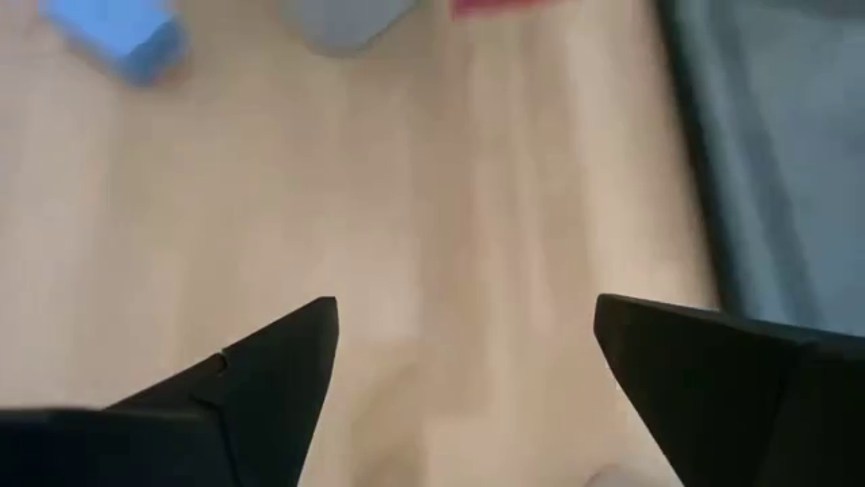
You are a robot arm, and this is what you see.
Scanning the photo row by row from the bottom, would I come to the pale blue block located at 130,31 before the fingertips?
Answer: No.
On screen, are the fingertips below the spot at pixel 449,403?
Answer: No.
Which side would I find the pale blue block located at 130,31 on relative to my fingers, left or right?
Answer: Left.
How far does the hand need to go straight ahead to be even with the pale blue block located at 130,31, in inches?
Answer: Approximately 7.6 in.
